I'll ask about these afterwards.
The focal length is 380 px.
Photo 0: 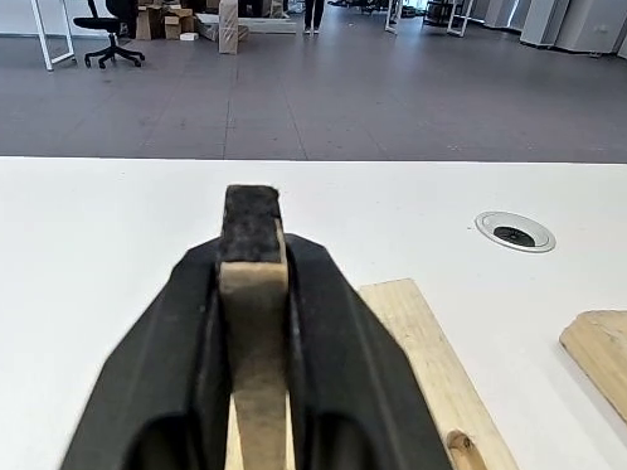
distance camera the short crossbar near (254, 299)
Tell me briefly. Estimated at 0.069m.
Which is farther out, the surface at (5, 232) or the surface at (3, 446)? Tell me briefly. The surface at (5, 232), I'd say.
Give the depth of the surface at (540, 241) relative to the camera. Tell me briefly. It's 0.333m away.
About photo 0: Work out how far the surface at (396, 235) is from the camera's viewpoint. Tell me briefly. 0.326m.
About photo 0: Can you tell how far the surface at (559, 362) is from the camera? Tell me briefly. Maybe 0.223m.
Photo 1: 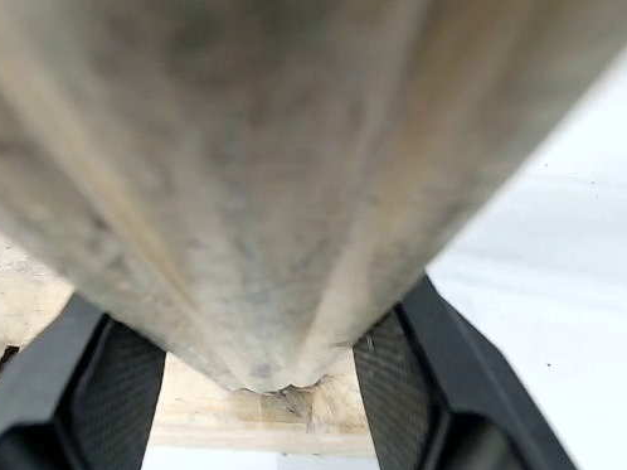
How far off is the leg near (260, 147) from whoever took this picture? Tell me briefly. Roughly 0.037m.
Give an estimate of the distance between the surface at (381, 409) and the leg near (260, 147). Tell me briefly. They're about 0.056m apart.
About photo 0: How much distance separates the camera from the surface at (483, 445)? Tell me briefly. 0.156m.
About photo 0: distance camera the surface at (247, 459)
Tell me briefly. 0.092m from the camera.
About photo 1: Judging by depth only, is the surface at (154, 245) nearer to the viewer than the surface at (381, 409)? yep
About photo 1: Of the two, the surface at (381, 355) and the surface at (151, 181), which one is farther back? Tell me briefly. That's the surface at (381, 355).
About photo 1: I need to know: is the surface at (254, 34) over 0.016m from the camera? yep
